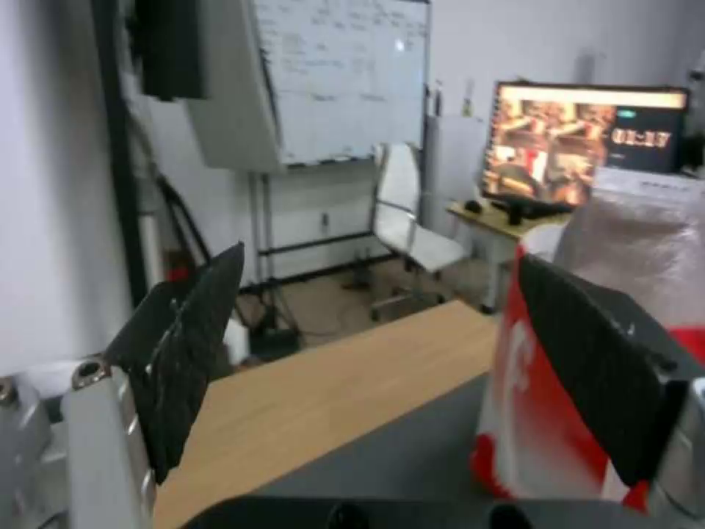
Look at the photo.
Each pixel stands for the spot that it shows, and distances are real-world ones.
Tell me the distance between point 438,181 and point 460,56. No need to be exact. 942 millimetres
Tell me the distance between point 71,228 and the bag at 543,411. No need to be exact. 758 millimetres
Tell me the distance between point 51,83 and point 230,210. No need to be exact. 2319 millimetres
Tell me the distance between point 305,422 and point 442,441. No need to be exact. 233 millimetres
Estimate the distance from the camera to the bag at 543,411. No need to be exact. 349 millimetres
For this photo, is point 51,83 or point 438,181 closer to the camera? Point 51,83
